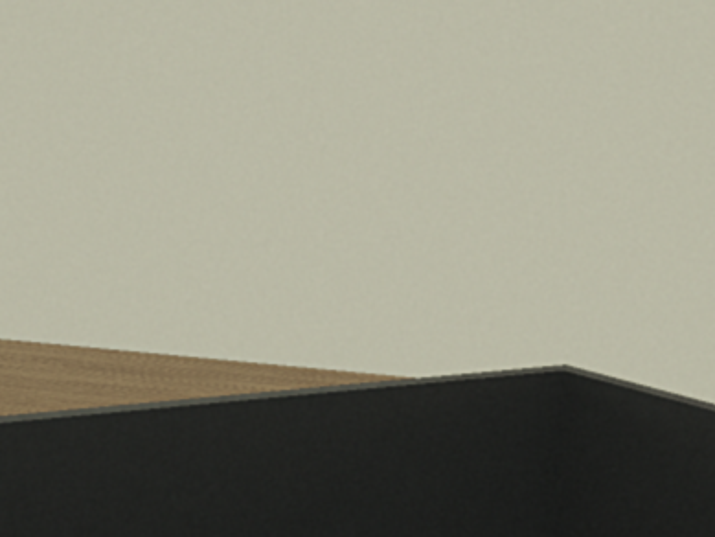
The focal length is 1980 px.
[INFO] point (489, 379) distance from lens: 0.498 metres
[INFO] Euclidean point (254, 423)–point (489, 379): 0.070 metres
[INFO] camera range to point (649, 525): 0.488 metres
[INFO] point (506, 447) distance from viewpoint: 0.504 metres
